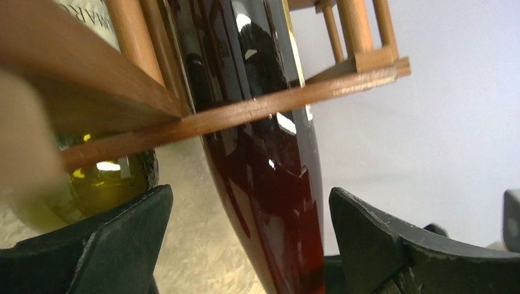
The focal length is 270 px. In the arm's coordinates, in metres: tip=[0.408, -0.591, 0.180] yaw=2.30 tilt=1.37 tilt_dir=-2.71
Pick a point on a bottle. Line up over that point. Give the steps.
Bottle: at (287, 200)
Spot straight below the gripper: (250, 191)
Error right in the image ≈ 0.010 m
Error up in the image ≈ -0.005 m
Image right, in the arm's axes = (cos(yaw), sin(yaw)) = (cos(2.30), sin(2.30)) = (-0.666, 0.746)
Image up, in the arm's axes = (-sin(yaw), cos(yaw)) = (-0.746, -0.666)
Move = error right * image right + error up * image up = 0.010 * (-0.666, 0.746) + (-0.005) * (-0.746, -0.666) = (-0.003, 0.011) m
New position = tip + move = (0.408, -0.591) + (-0.003, 0.011) = (0.405, -0.580) m
Length of the move = sqrt((-0.003)^2 + 0.011^2) = 0.011 m
Lined up before the move (within 0.02 m)? 0.011 < 0.02, so yes
